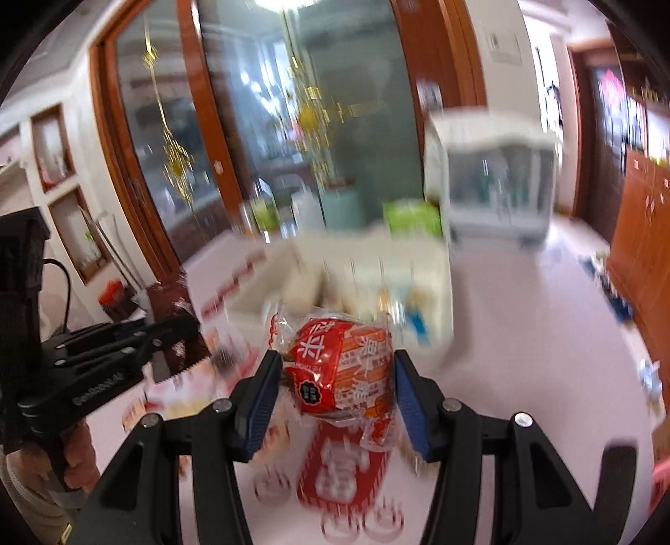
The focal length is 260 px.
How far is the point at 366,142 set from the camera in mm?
594

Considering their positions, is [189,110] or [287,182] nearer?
[287,182]

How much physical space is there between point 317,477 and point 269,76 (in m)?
0.869

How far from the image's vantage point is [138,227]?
1038mm

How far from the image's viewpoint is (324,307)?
38.8 cm

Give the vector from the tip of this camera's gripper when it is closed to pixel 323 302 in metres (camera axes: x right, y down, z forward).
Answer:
(-0.021, -0.015, 0.265)

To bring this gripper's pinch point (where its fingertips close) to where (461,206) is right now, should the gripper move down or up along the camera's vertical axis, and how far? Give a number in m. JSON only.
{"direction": "up", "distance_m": 0.190}

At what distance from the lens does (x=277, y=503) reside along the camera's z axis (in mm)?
195

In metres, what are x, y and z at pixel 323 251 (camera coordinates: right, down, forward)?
(-0.026, -0.073, 0.499)

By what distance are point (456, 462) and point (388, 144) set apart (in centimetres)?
68.6

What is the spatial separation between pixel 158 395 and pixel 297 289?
0.306 meters

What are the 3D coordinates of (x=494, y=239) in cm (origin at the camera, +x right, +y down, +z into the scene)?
(33.3, -10.3, 45.8)

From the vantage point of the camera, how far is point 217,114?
608 millimetres

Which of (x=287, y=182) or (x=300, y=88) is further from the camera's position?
(x=287, y=182)

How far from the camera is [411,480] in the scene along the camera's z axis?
7.74 inches

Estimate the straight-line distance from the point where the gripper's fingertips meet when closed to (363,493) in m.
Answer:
0.184

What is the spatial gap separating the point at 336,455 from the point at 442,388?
147mm

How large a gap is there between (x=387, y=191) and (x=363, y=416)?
0.670 meters

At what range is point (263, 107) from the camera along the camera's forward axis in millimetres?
586

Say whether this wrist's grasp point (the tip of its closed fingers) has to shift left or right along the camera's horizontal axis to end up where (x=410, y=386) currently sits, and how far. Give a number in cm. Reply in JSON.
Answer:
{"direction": "right", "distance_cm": 2.7}

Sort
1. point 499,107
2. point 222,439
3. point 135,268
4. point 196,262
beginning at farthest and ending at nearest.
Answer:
point 135,268 → point 196,262 → point 499,107 → point 222,439

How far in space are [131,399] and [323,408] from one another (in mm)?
457

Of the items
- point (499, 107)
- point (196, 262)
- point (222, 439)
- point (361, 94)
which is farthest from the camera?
point (196, 262)

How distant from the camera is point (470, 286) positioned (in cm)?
40.9

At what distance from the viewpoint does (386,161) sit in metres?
0.614

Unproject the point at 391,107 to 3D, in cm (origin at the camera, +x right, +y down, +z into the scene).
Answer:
(13.8, -45.3, 51.4)

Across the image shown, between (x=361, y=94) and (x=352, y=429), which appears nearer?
(x=352, y=429)
